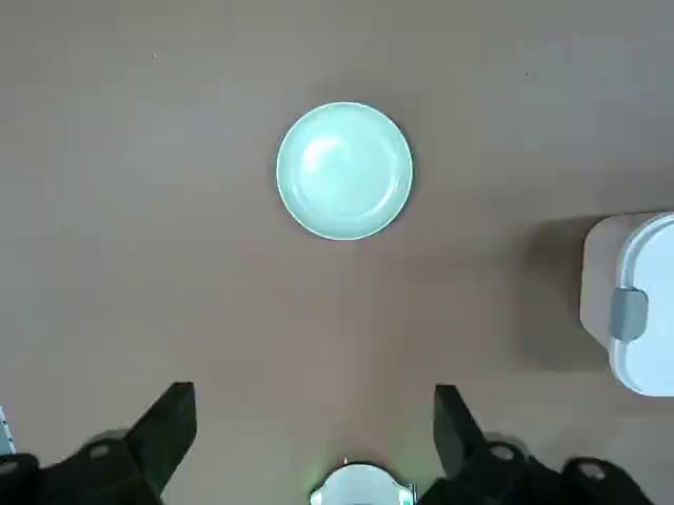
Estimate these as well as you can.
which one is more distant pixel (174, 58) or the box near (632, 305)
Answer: pixel (174, 58)
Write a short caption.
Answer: Robot gripper above a tabletop with dishware
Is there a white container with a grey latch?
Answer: Yes, a white container with a grey latch is at the right edge.
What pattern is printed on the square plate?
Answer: The plate is round and plain.
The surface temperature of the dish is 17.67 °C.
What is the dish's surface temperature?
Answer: The dish's surface temperature is 17.67 °C.
